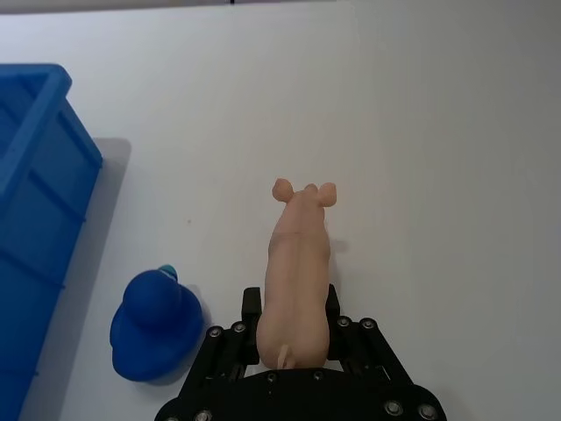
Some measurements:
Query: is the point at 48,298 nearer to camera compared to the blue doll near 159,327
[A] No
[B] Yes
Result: A
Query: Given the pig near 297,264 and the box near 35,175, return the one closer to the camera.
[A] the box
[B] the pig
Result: B
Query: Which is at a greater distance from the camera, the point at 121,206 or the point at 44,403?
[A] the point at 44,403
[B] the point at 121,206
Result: B
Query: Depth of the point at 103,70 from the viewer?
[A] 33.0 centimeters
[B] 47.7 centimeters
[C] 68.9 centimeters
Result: A
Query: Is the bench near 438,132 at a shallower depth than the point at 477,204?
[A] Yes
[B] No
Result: B
